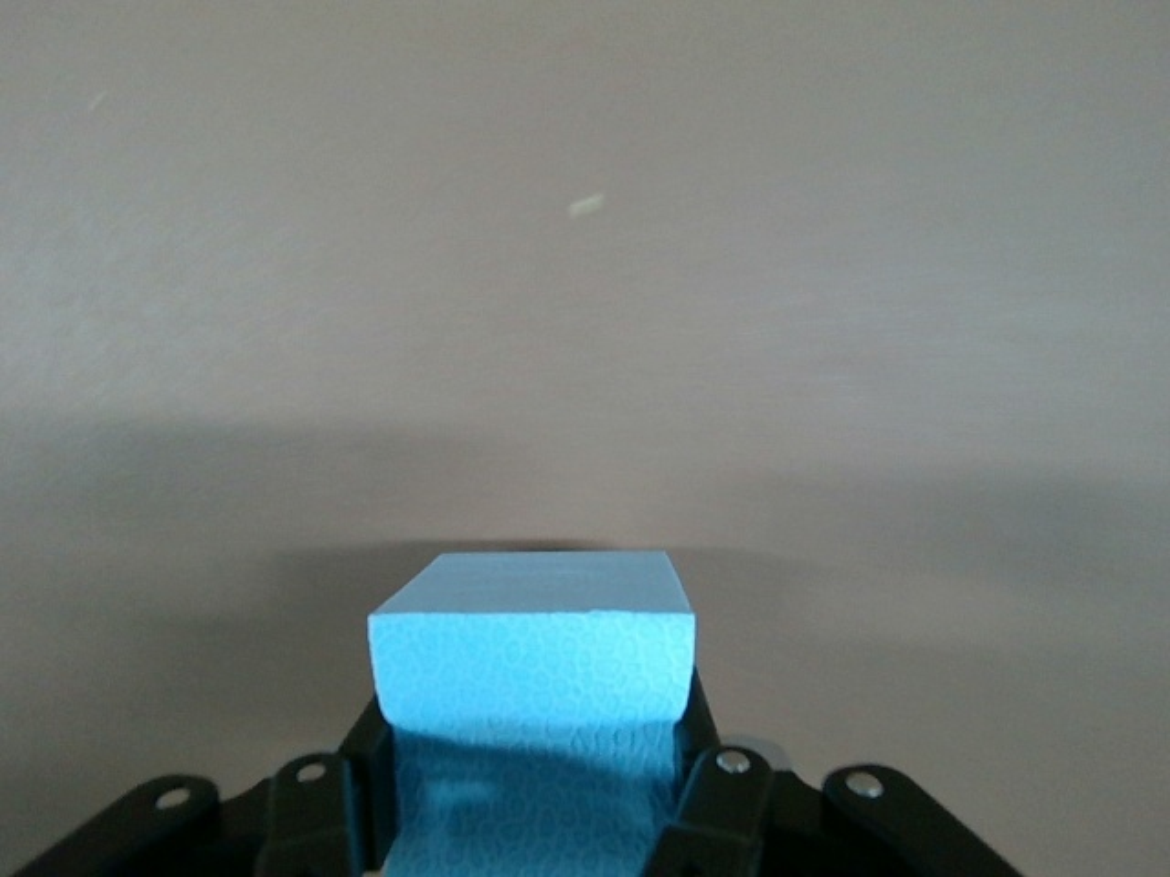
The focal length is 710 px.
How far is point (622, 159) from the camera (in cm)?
21.1
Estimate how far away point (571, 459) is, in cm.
21.4
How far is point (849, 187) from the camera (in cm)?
21.3
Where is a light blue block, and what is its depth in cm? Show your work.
Location: (534, 671)
Edges: (384, 714), (680, 714)
Apparent span = 680 - 384 = 296 px
Real span ≈ 5.6 cm
Depth = focal length * real span / apparent span = 710 * 5.6 / 296 = 13.4 cm
